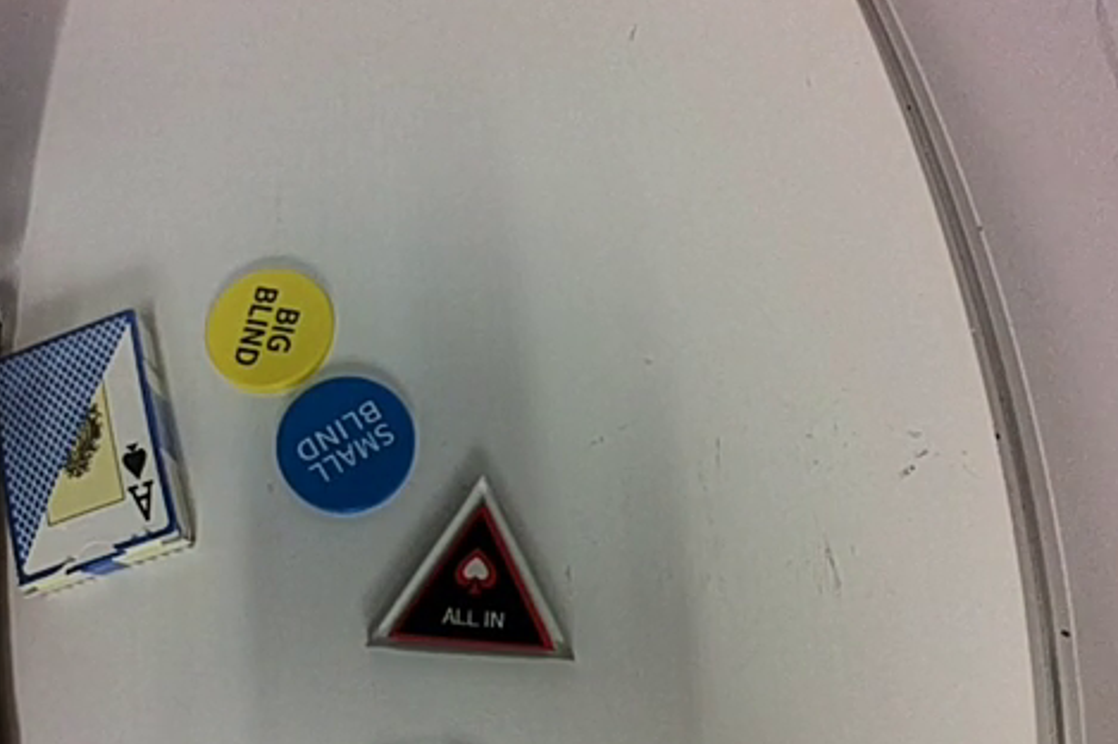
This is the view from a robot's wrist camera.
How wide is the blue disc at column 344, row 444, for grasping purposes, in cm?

Best guess: 5.0 centimeters.

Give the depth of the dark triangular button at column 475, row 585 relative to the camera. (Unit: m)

Roughly 0.277 meters.

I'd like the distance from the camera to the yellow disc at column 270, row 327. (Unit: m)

Estimated at 0.296 meters.

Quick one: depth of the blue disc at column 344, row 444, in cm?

28.7 centimeters.

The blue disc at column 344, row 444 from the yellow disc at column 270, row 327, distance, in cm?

Just about 5.5 centimeters.

